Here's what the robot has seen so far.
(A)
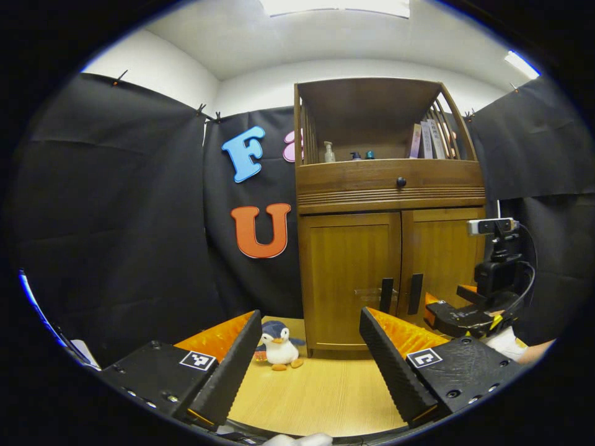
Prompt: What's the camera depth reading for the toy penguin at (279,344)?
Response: 46.9 centimeters.

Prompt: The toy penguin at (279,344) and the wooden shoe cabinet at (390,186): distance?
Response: 55.7 centimeters.

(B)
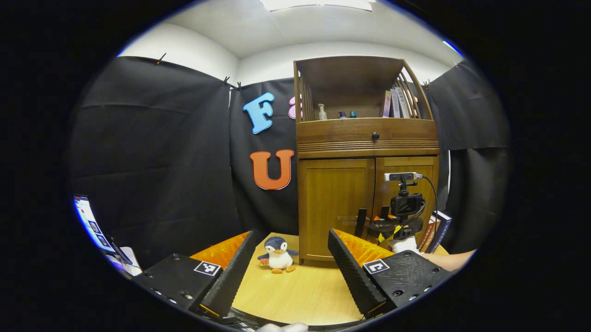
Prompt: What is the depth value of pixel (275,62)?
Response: 92.9 centimeters.

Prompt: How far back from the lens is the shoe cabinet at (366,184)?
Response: 38.7 centimeters.

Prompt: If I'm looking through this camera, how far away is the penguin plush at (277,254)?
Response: 48.3 centimeters.

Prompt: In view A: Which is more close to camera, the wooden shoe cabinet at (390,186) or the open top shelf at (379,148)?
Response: The wooden shoe cabinet.

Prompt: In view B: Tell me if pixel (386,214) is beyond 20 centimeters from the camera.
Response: Yes.

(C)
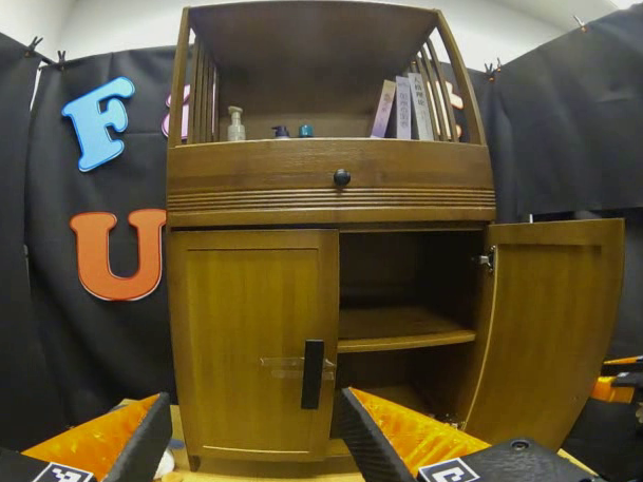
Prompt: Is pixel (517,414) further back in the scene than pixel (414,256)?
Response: No.

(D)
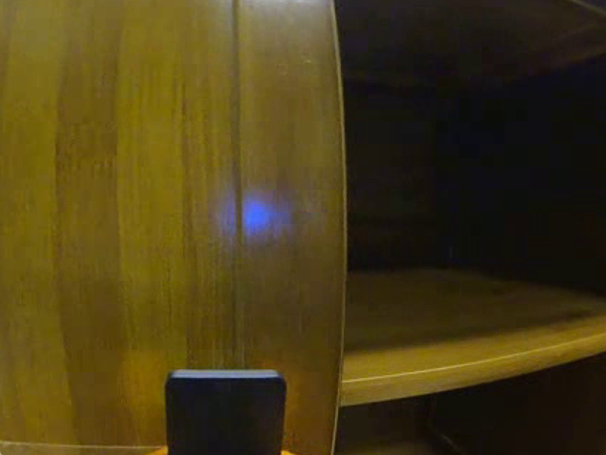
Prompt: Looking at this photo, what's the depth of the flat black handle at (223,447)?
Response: 10.5 centimeters.

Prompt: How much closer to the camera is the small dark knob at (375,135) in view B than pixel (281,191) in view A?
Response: 45.6 centimeters.

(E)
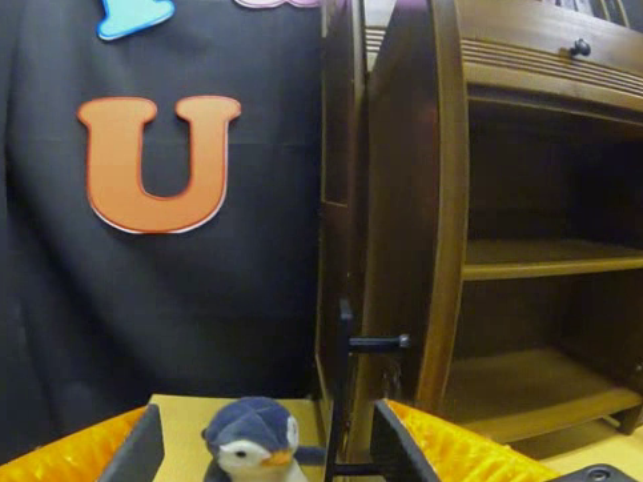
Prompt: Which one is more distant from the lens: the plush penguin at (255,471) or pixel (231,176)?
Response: Pixel (231,176).

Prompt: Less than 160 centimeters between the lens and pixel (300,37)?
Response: Yes.

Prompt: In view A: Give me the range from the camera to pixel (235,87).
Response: 99.5 centimeters.

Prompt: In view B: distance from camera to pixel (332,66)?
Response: 50.4 centimeters.

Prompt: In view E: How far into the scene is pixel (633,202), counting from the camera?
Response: 59.3 centimeters.

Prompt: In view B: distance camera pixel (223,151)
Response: 85.1 centimeters.

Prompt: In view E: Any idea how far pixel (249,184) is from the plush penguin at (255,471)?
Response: 56.8 centimeters.

